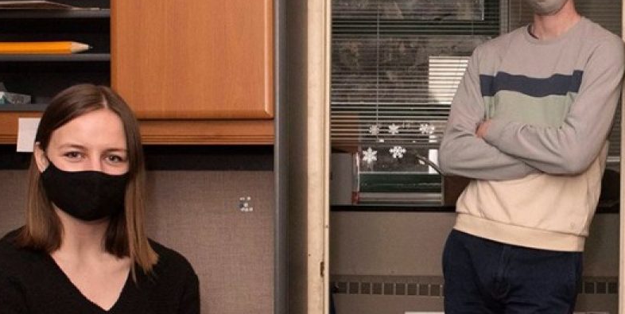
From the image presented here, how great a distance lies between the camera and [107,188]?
7.03 feet

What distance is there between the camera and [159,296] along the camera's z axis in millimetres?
2223

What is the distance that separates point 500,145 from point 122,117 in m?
0.90

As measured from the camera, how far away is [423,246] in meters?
4.70

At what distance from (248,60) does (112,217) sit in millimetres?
552

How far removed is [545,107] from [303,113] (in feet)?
2.02

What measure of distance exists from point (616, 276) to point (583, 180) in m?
2.06

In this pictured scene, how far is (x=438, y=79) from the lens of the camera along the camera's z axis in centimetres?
522

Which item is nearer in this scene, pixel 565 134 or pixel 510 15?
pixel 565 134

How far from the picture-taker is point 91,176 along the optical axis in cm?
213

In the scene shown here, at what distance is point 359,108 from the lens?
5270 mm

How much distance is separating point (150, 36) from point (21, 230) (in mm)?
645

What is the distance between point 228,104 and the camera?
258 cm

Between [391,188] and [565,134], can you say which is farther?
[391,188]

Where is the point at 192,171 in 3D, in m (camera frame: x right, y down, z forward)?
(-0.32, 0.04, 2.96)

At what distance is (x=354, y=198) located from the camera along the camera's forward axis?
4.91 metres

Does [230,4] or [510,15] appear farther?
[510,15]

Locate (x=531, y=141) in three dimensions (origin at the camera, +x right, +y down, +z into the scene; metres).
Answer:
(0.52, -0.04, 2.54)

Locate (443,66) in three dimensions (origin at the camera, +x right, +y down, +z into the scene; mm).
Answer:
(628, -435, 5225)

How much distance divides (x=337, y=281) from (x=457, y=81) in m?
1.17

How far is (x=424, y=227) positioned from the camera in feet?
15.4
